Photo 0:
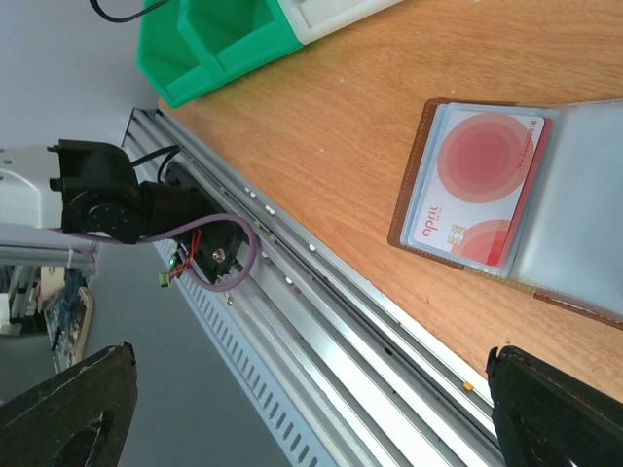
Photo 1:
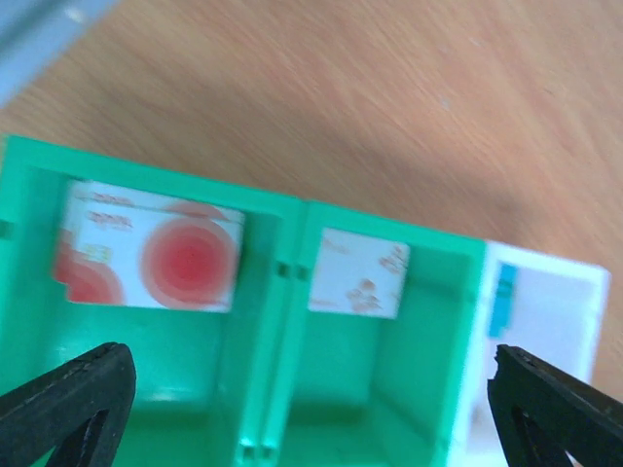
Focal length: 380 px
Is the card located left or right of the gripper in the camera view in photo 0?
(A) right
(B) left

(A)

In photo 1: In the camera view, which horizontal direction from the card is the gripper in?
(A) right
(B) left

(A)

